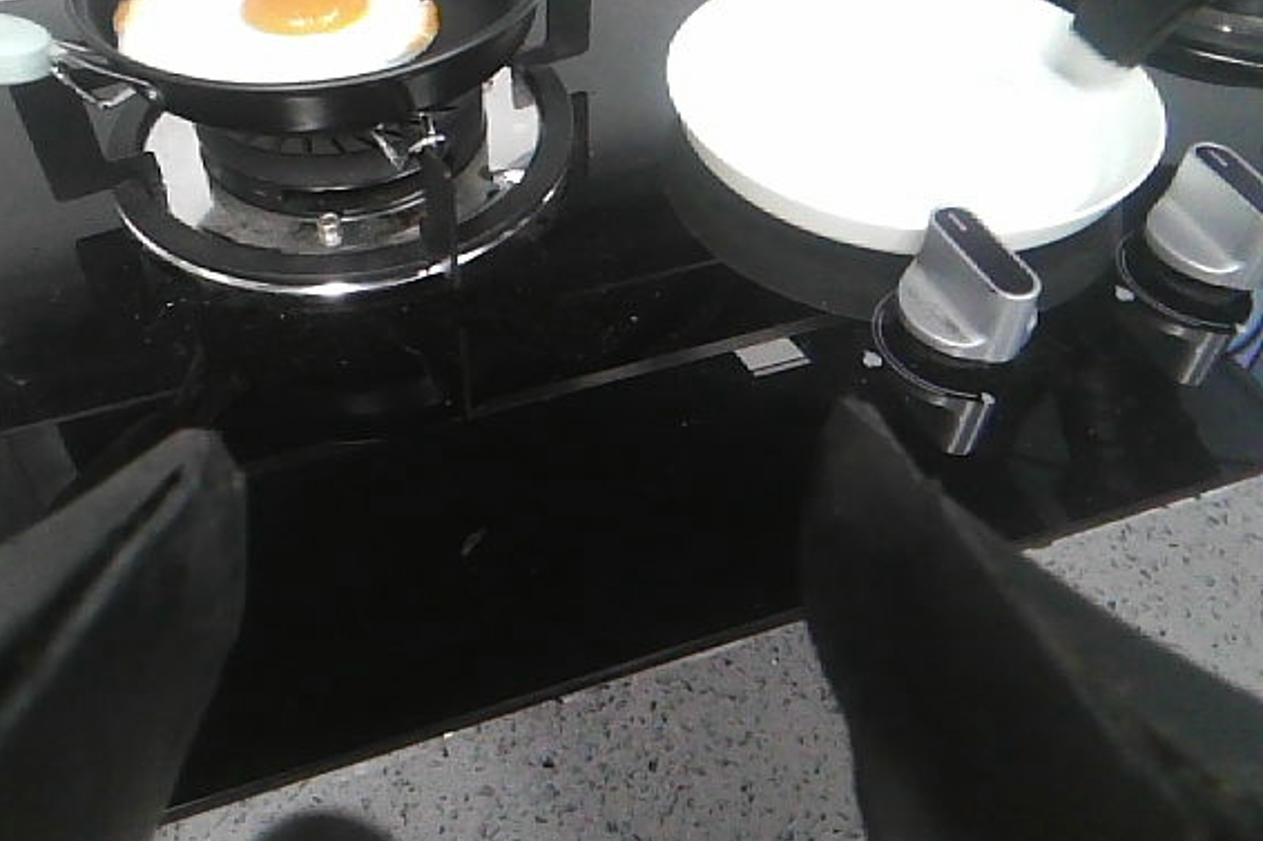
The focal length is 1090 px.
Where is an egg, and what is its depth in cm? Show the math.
Location: (248, 16)
Endpoints: (114, 15), (438, 15)
Span in pixels = 438 − 114 = 324 px
Actual span ≈ 10.9 cm
Distance = focal length × actual span ÷ span in pixels = 1090 × 10.9 ÷ 324 = 36.7 cm
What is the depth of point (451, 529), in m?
0.304
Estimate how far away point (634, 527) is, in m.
0.304
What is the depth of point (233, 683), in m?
0.271
